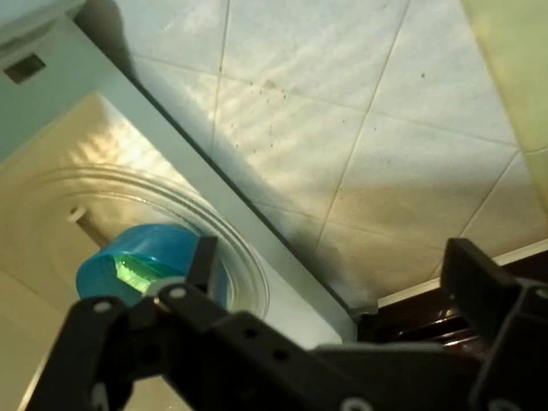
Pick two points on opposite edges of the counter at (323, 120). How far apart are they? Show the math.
True size ≈ 20.3 cm
Edges: (216, 162), (483, 60)
Size in the image = sqrt((483 - 216)^2 + (162 - 60)^2) = 286 px
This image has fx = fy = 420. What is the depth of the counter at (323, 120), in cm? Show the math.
Distance = focal length * true size / size in the image = 420 * 20.3 / 286 = 29.8 cm
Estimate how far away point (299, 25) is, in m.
0.268
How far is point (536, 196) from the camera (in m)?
0.307
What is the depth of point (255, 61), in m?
0.290
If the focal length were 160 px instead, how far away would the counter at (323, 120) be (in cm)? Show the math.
Distance = focal length * true size / size in the image = 160 * 20.3 / 286 = 11.4 cm
